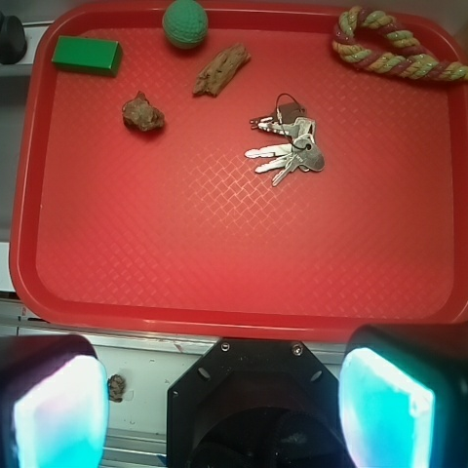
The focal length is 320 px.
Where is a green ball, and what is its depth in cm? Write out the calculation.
Pixel: (184, 21)
Edges: (162, 24), (208, 24)
Size in the image = 208 − 162 = 46 px
True size ≈ 4.0 cm
Distance from the camera = focal length × true size / size in the image = 320 × 4.0 / 46 = 27.8 cm
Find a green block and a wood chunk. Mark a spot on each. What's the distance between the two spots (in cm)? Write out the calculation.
Green block: pixel (87, 55), depth ≈ 29.2 cm
Wood chunk: pixel (219, 67), depth ≈ 28.1 cm
Difference in the image plane ≈ 12.6 cm
Depth difference = 29.2 − 28.1 = 1.1 cm
Distance = √(difference in the image plane² + depth difference²) = √(12.6² + 1.1²) = 12.6 cm
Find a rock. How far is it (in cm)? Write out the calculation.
Pixel: (142, 114)
Edges: (126, 102), (154, 129)
Size in the image = √((154 − 126)² + (129 − 102)²) = 39 px
True size ≈ 3.3 cm
Distance from the camera = focal length × true size / size in the image = 320 × 3.3 / 39 = 27.1 cm
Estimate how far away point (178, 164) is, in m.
0.289
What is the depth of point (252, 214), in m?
0.281
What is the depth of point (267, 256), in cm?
27.6
